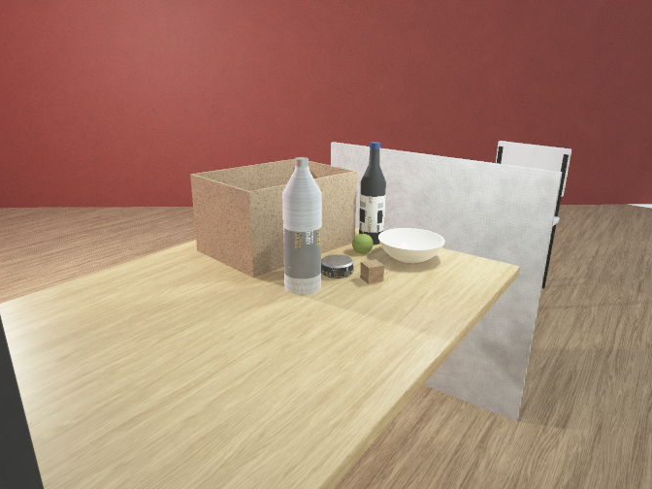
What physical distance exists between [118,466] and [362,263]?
70.5cm

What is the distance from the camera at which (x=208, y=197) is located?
1292 mm

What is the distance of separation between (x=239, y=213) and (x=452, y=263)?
0.59m

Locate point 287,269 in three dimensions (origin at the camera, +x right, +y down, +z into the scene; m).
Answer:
(-0.088, 0.058, 1.137)

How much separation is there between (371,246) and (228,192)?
0.42 m

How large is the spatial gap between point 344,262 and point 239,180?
16.85 inches

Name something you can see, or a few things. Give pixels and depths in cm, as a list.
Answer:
- bottle (373,197): 141.1 cm
- cube (372,271): 118.9 cm
- bowl (410,242): 142.3 cm

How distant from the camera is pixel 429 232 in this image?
140.5 cm

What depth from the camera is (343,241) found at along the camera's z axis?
1444mm

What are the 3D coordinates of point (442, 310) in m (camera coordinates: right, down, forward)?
(0.261, 0.148, 1.066)

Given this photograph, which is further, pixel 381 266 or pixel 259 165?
pixel 259 165

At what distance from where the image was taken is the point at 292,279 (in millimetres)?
1136

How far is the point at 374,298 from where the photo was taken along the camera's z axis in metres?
1.12

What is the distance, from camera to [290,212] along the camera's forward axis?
108.1 cm

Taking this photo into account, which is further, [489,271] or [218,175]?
[218,175]

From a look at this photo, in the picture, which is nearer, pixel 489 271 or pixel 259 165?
pixel 489 271

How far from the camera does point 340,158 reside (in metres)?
1.95

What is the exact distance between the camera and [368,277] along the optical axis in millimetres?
1193
